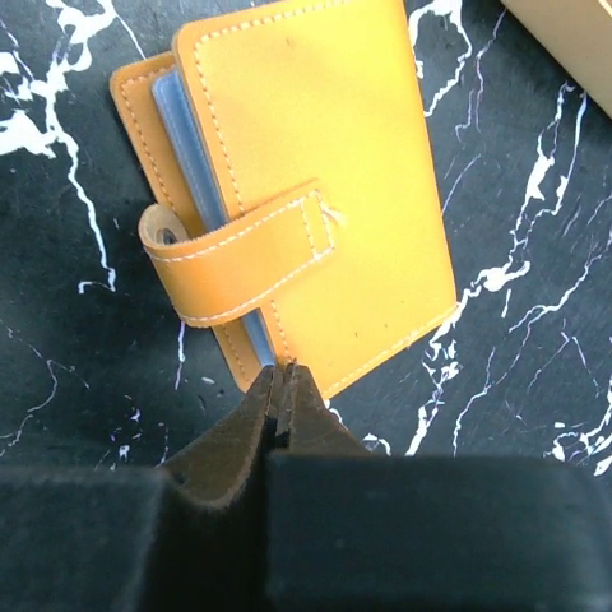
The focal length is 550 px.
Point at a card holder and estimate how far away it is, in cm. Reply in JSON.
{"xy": [324, 260], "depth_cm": 14.7}
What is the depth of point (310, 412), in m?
0.105
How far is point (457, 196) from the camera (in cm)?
19.1
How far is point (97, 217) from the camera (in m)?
0.155
